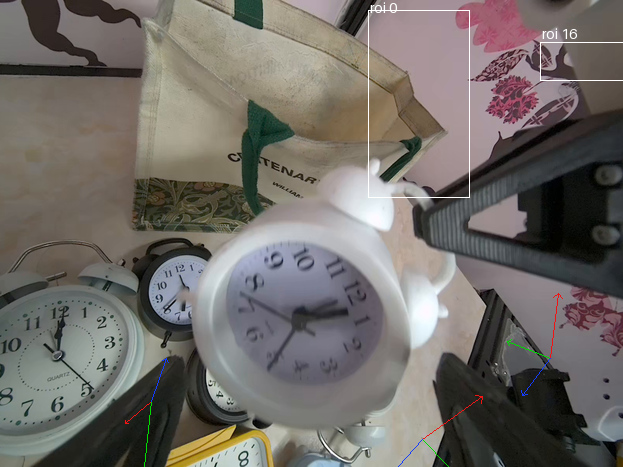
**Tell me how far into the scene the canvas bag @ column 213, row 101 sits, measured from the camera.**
It's 18.2 centimetres away.

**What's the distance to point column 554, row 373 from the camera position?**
Roughly 37.7 centimetres.

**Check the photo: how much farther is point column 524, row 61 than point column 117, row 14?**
13.8 centimetres farther.

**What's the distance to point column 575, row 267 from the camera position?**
It's roughly 10.6 centimetres from the lens.

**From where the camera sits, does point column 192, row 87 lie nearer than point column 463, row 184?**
nope

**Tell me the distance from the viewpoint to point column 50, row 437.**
It's roughly 18.1 centimetres from the lens.

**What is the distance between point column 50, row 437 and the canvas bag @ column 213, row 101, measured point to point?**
About 24.6 centimetres.

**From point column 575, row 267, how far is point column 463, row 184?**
Approximately 5.1 centimetres.

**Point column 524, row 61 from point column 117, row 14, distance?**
That's roughly 72.8 centimetres.

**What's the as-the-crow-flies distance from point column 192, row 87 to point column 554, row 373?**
About 54.2 centimetres, straight-line.

